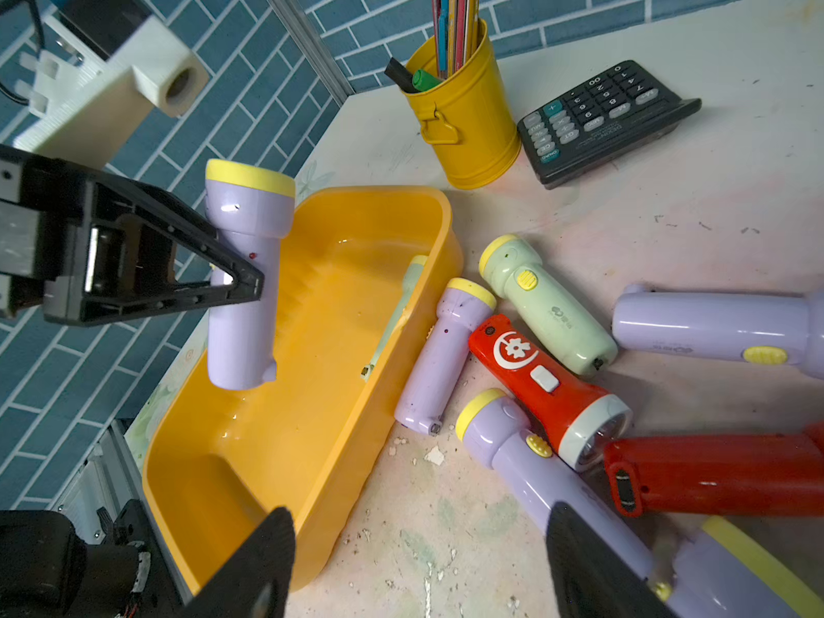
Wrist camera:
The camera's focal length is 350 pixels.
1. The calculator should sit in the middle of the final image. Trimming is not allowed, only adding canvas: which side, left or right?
Right
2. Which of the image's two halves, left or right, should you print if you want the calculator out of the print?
Left
